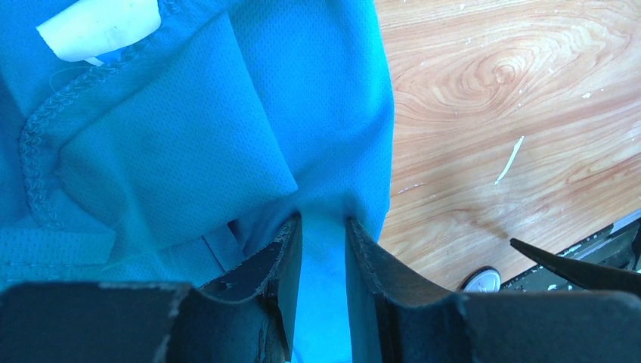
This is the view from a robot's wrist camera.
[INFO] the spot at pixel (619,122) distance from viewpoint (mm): 242
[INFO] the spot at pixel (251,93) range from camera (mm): 112
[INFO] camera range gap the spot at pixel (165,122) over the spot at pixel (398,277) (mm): 27
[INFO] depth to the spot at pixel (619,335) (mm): 32
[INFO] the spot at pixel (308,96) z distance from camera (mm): 130
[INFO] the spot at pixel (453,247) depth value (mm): 213
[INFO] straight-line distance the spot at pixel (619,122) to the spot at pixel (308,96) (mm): 252
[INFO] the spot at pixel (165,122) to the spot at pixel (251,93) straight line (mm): 30
